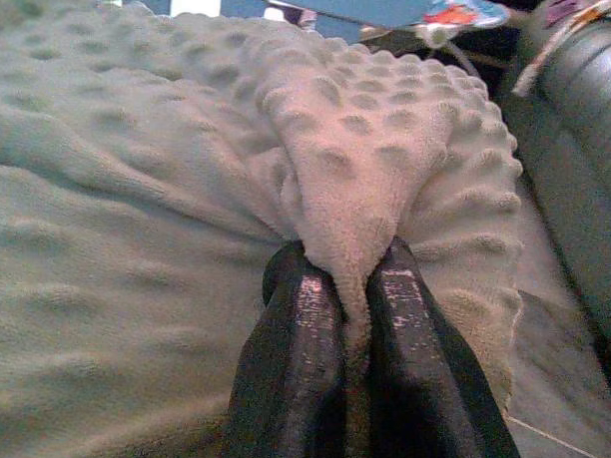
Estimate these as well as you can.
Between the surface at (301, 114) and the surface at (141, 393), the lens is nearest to the surface at (141, 393).
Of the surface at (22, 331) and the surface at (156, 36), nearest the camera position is the surface at (22, 331).
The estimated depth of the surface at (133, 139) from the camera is 11 cm.
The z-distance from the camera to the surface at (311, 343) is 6 cm.
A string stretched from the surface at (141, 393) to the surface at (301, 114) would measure 8 cm.
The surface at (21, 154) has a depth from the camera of 10 cm.
